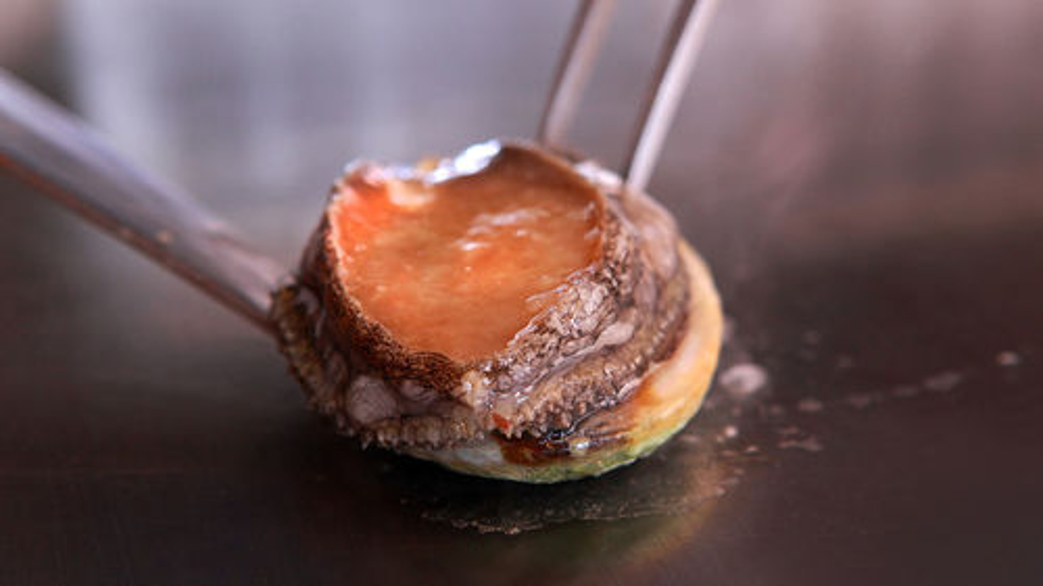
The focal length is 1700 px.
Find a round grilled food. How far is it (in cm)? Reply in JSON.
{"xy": [499, 313], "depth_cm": 32.1}
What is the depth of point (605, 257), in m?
0.330
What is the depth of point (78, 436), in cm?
35.8
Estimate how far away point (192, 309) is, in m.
0.403
